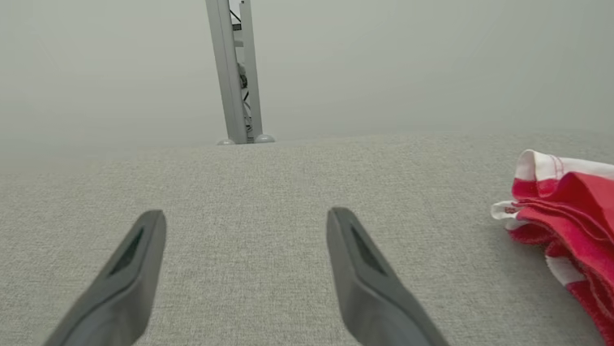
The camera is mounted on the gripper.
(1) is pixel (x=57, y=274) closer than 15 centimeters to the camera
A. No B. Yes
Solution: A
(2) what depth is pixel (x=120, y=3) at
A. 60 centimeters B. 29 centimeters
Solution: A
(3) Any idea how far pixel (x=57, y=274) is from pixel (x=128, y=73)?
A. 50 centimeters B. 199 centimeters C. 125 centimeters D. 79 centimeters
Solution: A
